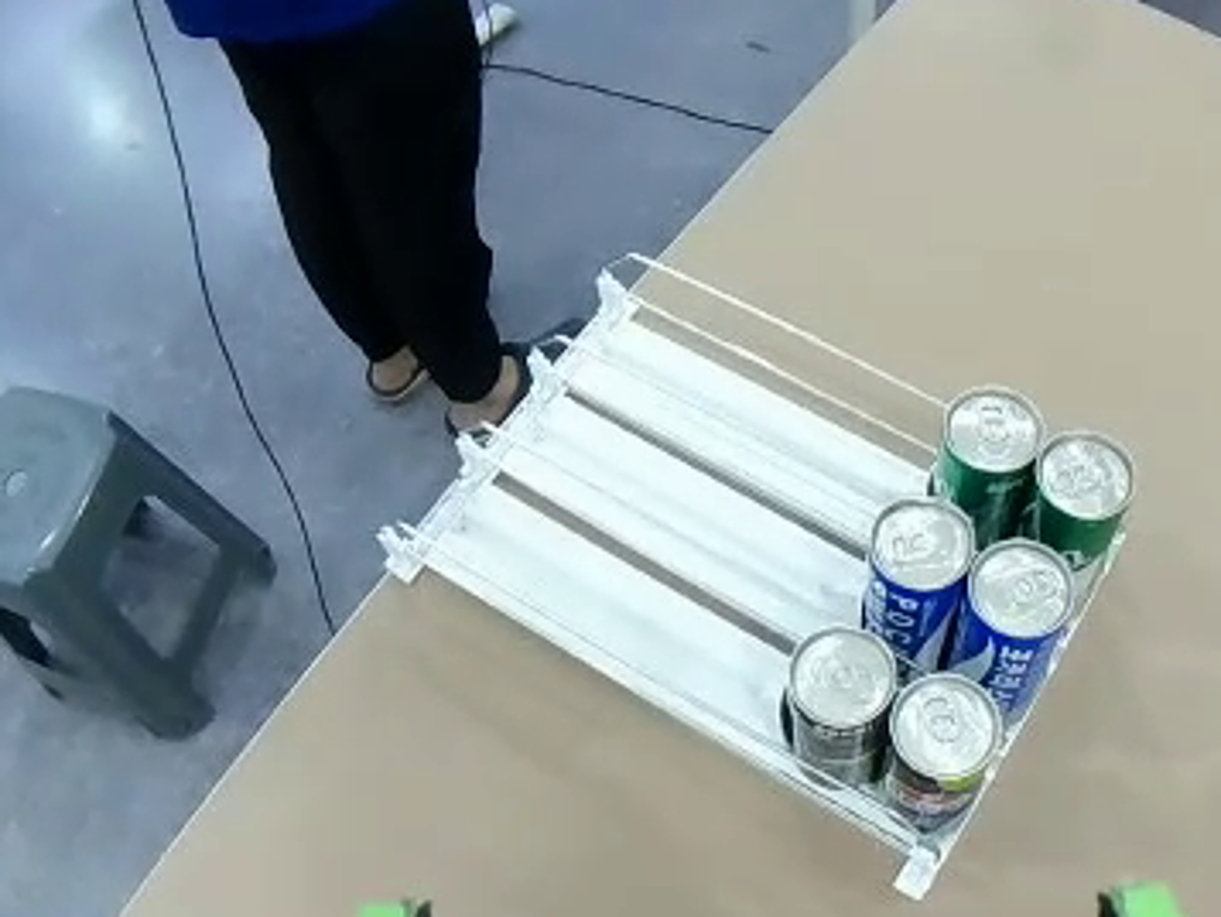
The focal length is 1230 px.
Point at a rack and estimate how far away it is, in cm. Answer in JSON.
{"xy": [672, 508], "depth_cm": 75.4}
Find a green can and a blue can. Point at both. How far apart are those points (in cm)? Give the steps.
Green can: at (990, 429), depth: about 61.8 cm
Blue can: at (1020, 593), depth: about 57.4 cm
Gap in the image plane: about 8.2 cm
Depth gap = 61.8 - 57.4 = 4.4 cm
Total distance = sqrt(gap in the image plane^2 + depth gap^2) = sqrt(8.2^2 + 4.4^2) = 9.3 cm
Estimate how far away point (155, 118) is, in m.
2.251
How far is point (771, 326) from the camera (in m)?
0.822
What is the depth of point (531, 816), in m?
0.674
